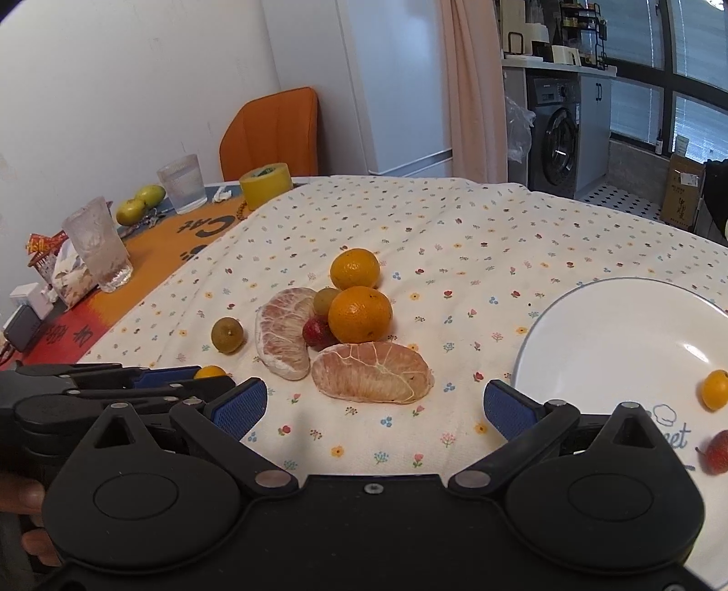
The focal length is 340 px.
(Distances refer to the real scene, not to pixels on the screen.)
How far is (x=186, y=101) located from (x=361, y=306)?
1.214 meters

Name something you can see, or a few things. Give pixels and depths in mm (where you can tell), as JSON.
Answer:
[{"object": "plate", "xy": [605, 328], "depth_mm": 180}, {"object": "kumquat", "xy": [715, 389]}, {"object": "pomelo wedge", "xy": [372, 373], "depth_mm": 197}]

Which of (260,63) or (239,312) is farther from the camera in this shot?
(260,63)

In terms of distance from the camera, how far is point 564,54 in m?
1.208

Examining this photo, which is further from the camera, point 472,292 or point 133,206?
point 133,206

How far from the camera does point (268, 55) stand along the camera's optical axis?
1007 mm

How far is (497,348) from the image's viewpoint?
21.2cm

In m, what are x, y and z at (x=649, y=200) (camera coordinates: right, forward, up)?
(2.025, 1.800, 0.739)

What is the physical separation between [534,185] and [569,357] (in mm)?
1563

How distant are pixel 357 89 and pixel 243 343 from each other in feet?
2.715

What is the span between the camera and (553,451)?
2.70 inches

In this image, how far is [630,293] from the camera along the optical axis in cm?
18.1

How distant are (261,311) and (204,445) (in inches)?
7.44

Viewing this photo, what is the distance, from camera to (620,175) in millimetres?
1933

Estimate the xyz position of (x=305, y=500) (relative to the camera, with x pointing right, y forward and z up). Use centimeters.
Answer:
(-1.2, 5.1, -3.5)

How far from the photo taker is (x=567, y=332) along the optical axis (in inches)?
6.94

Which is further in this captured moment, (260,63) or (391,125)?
(260,63)

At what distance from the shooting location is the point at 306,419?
19.4 centimetres
